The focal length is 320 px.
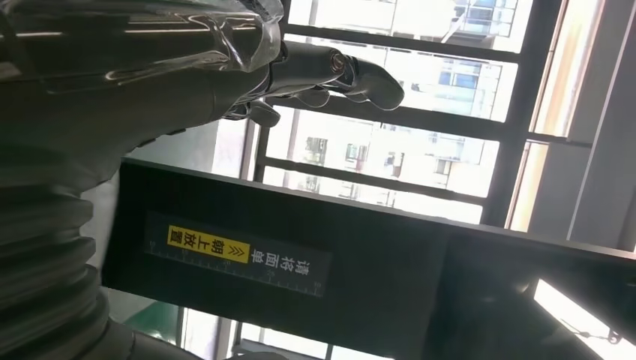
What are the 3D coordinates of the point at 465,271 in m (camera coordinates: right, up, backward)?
(0.132, -0.080, -0.291)

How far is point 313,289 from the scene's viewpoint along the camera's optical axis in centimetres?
31.5

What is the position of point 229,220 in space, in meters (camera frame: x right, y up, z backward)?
(-0.090, -0.037, -0.323)

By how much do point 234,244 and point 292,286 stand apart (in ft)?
0.24

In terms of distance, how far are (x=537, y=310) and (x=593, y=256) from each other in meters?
0.07

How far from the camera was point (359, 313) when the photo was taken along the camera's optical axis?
30.9 centimetres

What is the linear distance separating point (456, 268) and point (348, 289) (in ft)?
0.33

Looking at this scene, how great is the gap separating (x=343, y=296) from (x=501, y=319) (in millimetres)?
143

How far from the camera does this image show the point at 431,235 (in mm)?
293

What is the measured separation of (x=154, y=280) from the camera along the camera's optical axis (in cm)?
34.3

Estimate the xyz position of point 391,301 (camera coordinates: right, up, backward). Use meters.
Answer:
(0.067, -0.112, -0.303)

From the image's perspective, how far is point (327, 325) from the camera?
31.5 cm

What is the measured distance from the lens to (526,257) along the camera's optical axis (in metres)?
0.28

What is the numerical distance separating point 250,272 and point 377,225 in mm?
135

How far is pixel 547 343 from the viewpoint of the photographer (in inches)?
11.22

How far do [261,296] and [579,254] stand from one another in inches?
11.48

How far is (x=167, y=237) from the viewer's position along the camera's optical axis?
335mm

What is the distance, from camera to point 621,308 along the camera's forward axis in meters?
0.27
